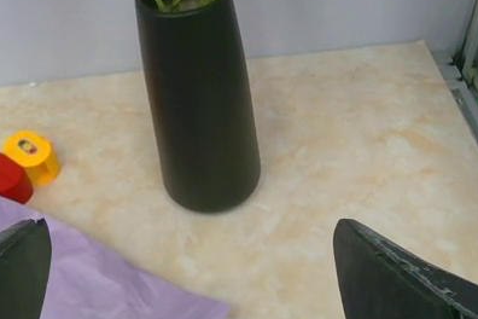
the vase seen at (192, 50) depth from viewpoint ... 380 millimeters.
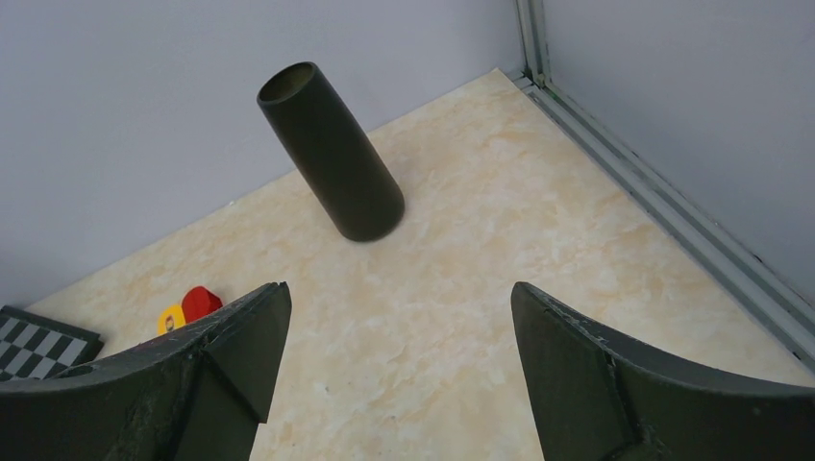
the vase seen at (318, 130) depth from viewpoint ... 418 millimeters.
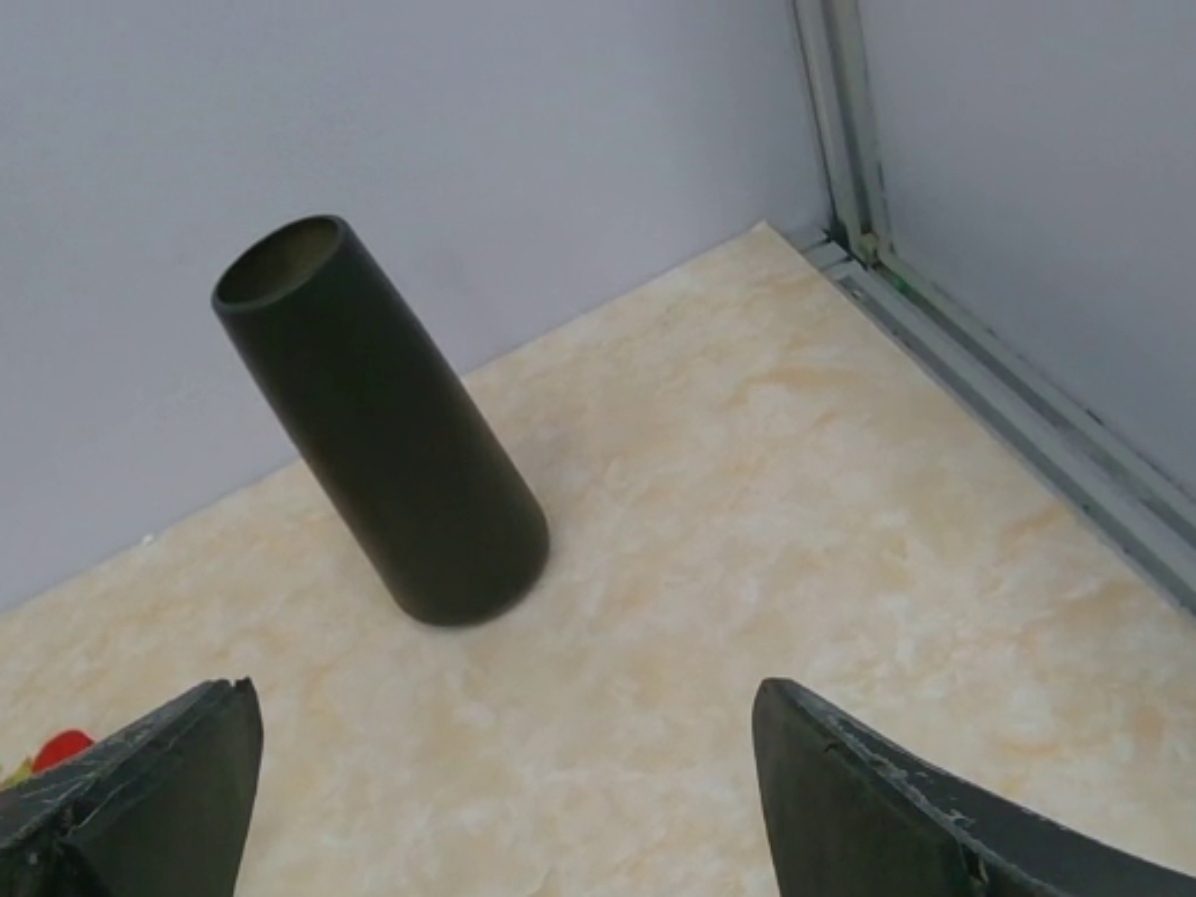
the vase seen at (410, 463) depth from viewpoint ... 479 millimeters.
